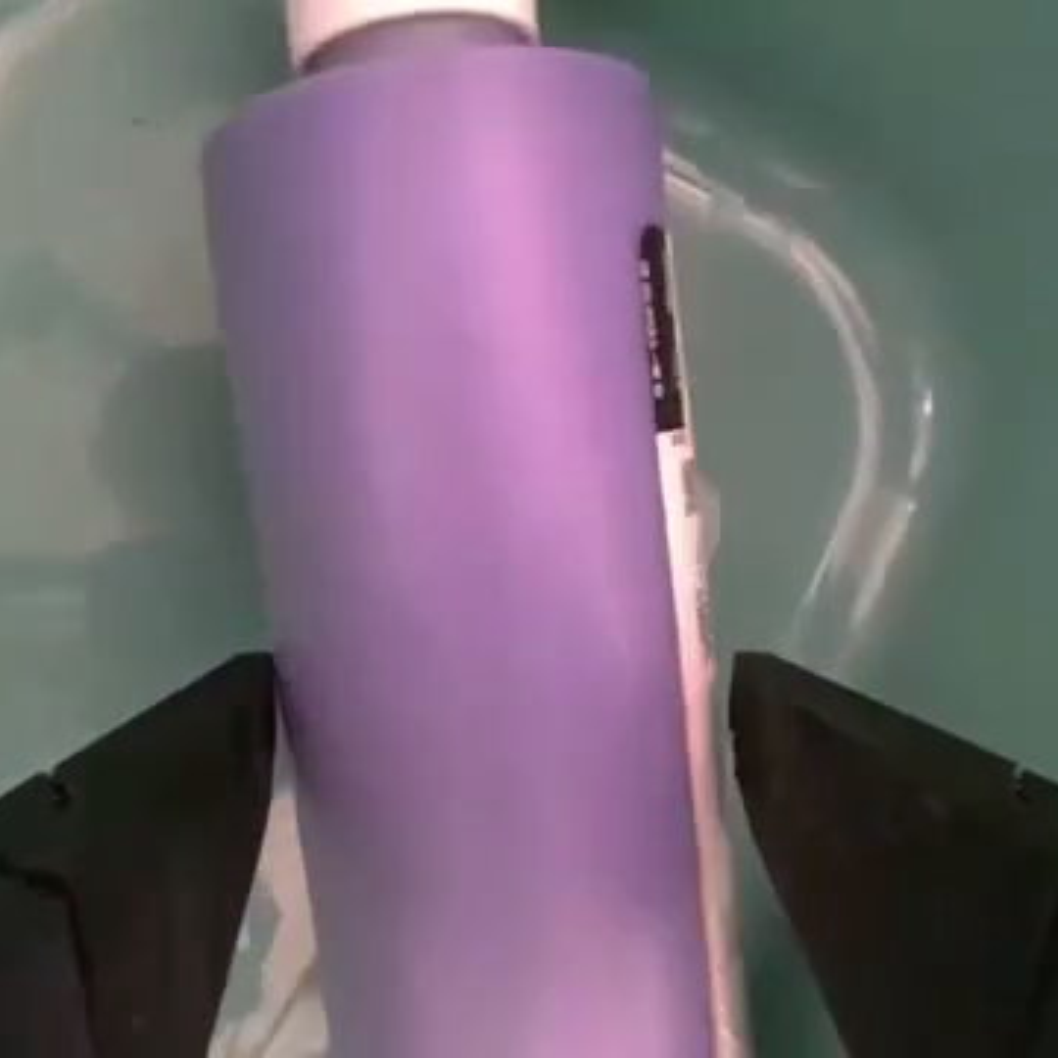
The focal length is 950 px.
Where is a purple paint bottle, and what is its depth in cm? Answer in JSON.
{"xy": [436, 180], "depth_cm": 8.1}
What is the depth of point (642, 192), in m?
0.09
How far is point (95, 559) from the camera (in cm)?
12.7
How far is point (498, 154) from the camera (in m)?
0.08
